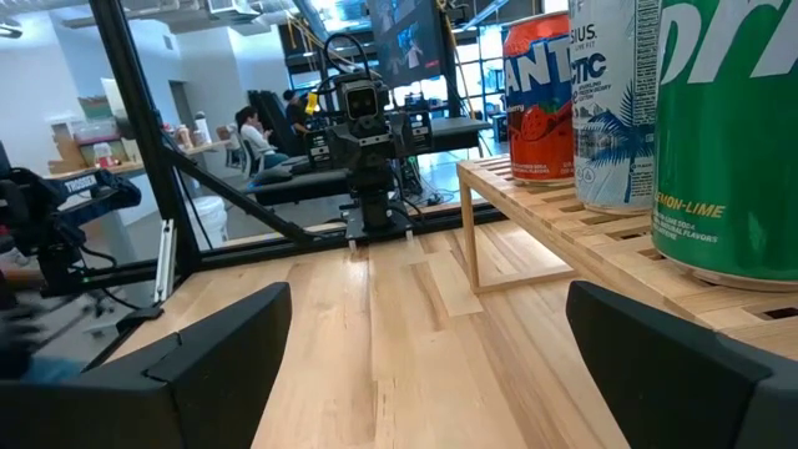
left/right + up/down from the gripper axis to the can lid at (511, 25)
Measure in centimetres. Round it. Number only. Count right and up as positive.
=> (8, 9)
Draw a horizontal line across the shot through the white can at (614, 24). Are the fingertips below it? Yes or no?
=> Yes.
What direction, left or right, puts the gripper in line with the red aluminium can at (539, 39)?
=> right
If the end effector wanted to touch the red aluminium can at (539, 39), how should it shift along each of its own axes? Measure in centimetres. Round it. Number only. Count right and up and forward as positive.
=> (9, 8, 21)
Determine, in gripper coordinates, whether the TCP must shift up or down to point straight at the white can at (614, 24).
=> up
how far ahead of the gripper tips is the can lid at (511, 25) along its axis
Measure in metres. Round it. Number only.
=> 0.24
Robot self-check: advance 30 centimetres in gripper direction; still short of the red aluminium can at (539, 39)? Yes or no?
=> No.
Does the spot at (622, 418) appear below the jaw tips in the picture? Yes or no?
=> Yes.
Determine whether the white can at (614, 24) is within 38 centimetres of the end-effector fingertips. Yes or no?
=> Yes.
